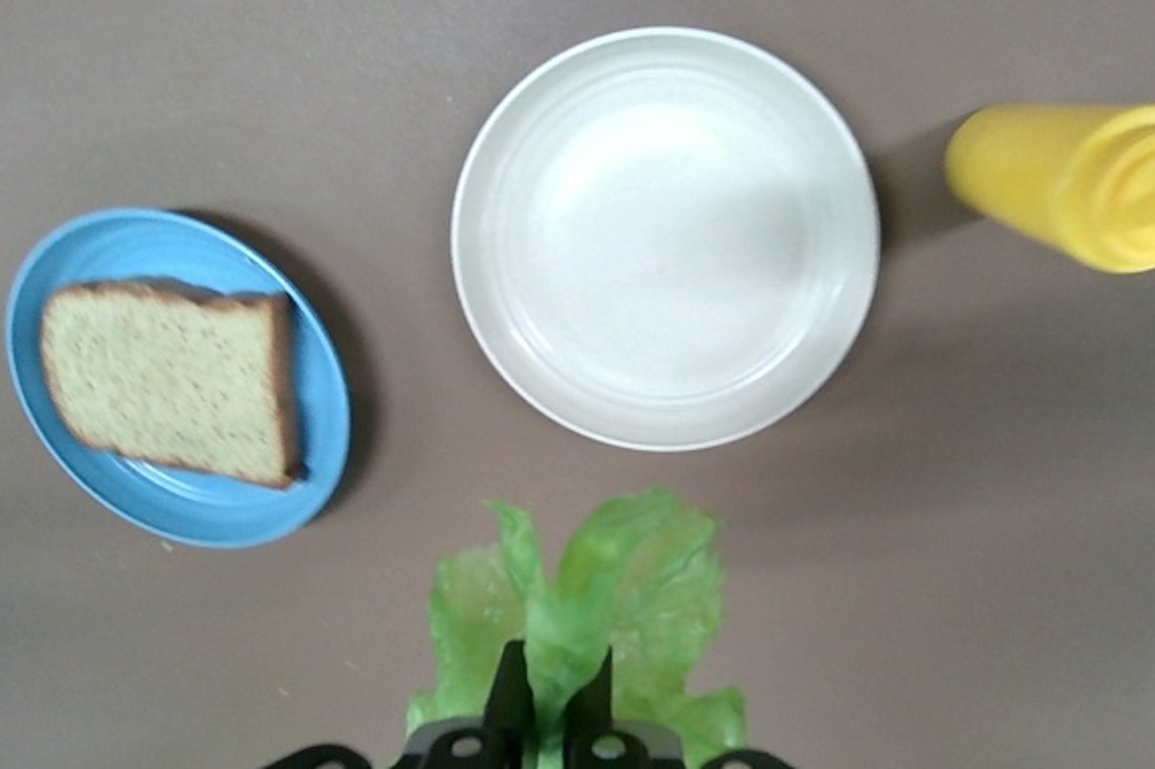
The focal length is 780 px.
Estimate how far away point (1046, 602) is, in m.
0.439
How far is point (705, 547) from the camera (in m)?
0.163
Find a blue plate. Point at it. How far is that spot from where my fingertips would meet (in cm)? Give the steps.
Where the fingertips would meet: pixel (561, 690), depth ≈ 16.4 cm
Blue plate: pixel (328, 475), depth ≈ 44.0 cm
Ahead = object depth − fingertip depth = 44.0 − 16.4 = 27.6 cm
Right of the fingertips ≈ -15.0 cm
Down from the fingertips ≈ -2.1 cm
Straight-line distance = √(ahead² + right² + down²) = √(27.6² + (-15.0)² + (-2.1)²) = 31.5 cm
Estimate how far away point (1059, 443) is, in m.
0.403
